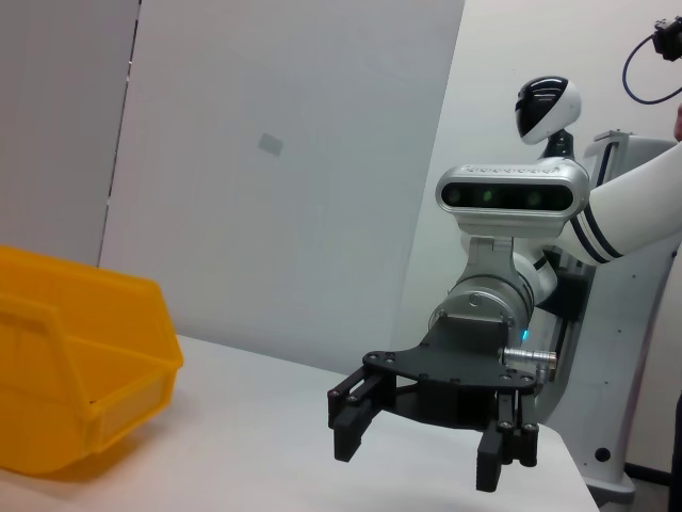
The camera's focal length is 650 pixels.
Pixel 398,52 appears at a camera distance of 79.4 cm.
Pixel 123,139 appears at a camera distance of 84.8 cm.
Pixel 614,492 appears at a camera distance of 188.3 cm.
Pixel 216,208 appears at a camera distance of 84.1 cm.
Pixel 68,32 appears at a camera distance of 70.0 cm.
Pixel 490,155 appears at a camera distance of 238.1 cm.
